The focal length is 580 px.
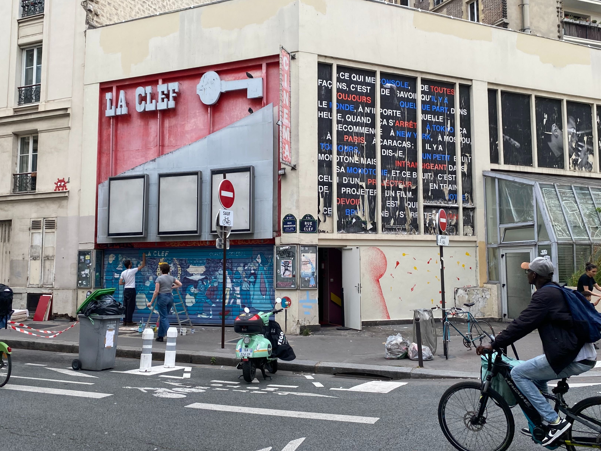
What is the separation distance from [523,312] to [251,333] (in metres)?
5.01

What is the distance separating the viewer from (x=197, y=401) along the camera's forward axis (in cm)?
733

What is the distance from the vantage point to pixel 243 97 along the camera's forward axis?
15.7 metres

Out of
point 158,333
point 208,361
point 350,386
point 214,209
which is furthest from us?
point 214,209

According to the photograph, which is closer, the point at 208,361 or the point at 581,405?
the point at 581,405

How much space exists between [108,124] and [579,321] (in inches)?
611

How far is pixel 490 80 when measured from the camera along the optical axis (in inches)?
684

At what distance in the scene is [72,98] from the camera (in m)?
17.6

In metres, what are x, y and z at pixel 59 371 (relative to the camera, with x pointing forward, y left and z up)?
(9.66, 3.99, -2.41)

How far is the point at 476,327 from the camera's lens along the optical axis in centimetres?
1132

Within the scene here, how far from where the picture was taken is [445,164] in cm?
1666

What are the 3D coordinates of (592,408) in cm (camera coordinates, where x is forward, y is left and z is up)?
(434, -218, -137)

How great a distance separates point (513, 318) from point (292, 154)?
7510 mm

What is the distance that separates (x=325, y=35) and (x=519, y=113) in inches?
271

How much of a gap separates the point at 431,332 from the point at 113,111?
11.3 meters

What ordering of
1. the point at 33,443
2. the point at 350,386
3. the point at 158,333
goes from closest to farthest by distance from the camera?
1. the point at 33,443
2. the point at 350,386
3. the point at 158,333

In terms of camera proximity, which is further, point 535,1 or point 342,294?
point 535,1

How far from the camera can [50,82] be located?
18083 millimetres

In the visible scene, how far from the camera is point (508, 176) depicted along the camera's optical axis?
53.6ft

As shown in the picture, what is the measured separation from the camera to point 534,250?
1561 centimetres

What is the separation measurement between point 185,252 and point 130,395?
8.49 metres

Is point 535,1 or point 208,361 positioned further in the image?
point 535,1

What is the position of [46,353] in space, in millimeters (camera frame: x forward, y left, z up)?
(11983, 5211, -2633)
